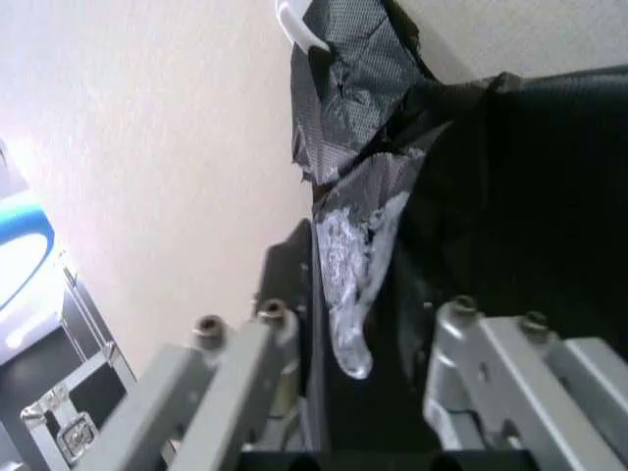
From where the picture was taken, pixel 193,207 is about 12.0 in away.
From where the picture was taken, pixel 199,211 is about 11.8 in away.
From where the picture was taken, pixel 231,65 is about 8.7 in away.
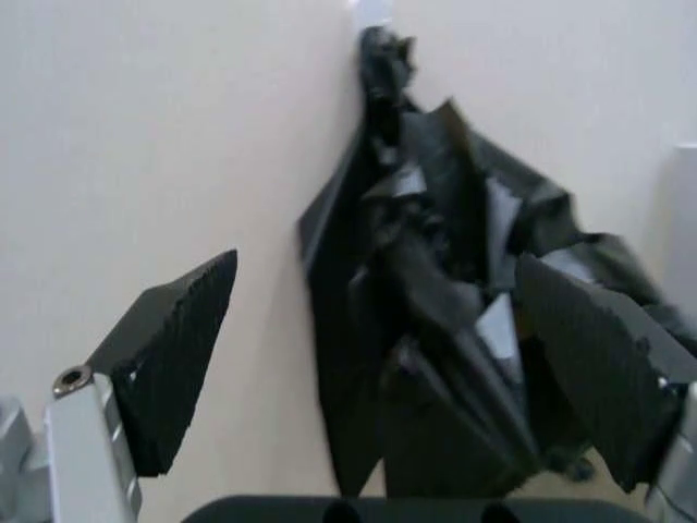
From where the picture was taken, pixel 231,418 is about 17.3 in away.
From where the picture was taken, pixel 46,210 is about 12.8 in away.
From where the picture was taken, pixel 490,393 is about 9.6 in away.
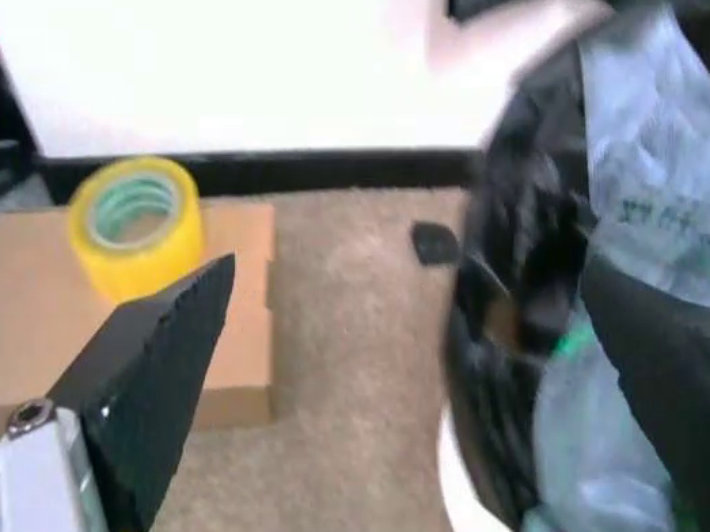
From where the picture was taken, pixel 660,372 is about 3.6 in away.
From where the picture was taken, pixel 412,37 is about 20.4 in away.
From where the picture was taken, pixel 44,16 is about 18.4 in away.
